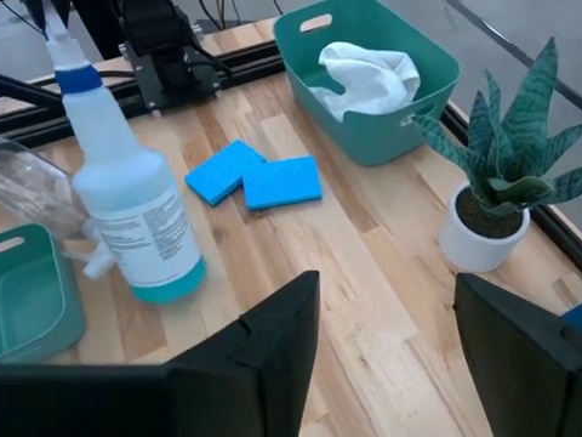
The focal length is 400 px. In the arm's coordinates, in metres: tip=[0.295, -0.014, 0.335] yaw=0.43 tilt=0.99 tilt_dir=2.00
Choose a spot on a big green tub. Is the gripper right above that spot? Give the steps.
Big green tub: at (382, 120)
Spot straight below the gripper: below the picture
Offset right in the picture ≈ 0.028 m
Offset up in the picture ≈ 0.349 m
Picture right, in the arm's axes = (cos(yaw), sin(yaw)) = (cos(0.43), sin(0.43)) = (0.909, 0.417)
Picture up, in the arm's axes = (-sin(yaw), cos(yaw)) = (-0.417, 0.909)
Move = offset right * picture right + offset up * picture up = 0.028 * (0.909, 0.417) + 0.349 * (-0.417, 0.909) = (-0.120, 0.329) m
New position = tip + move = (0.295, -0.014) + (-0.120, 0.329) = (0.175, 0.315) m
Length of the move = sqrt((-0.120)^2 + 0.329^2) = 0.350 m
Lined up (within 0.02 m)? 0.350 >= 0.02, so no
